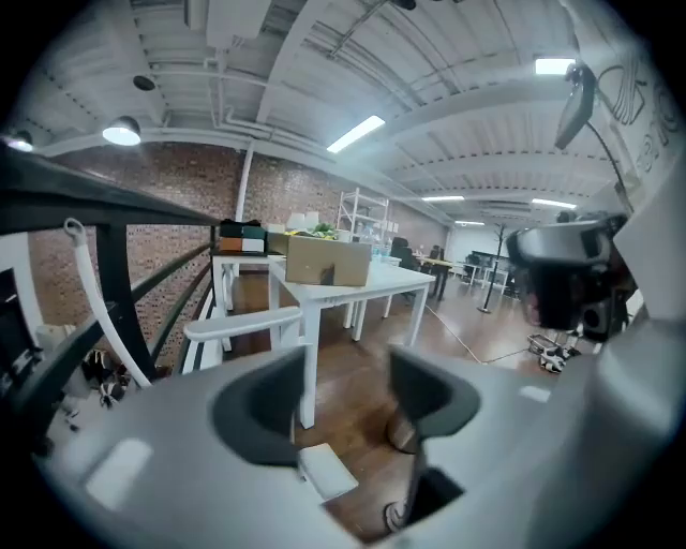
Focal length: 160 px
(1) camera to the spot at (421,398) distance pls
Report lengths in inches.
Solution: That's 2.5 inches.
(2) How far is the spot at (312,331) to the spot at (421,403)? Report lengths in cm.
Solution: 45.2 centimeters
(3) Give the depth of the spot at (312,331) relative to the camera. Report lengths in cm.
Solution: Roughly 47.5 centimeters.
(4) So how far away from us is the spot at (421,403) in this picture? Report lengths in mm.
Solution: Looks like 62 millimeters.
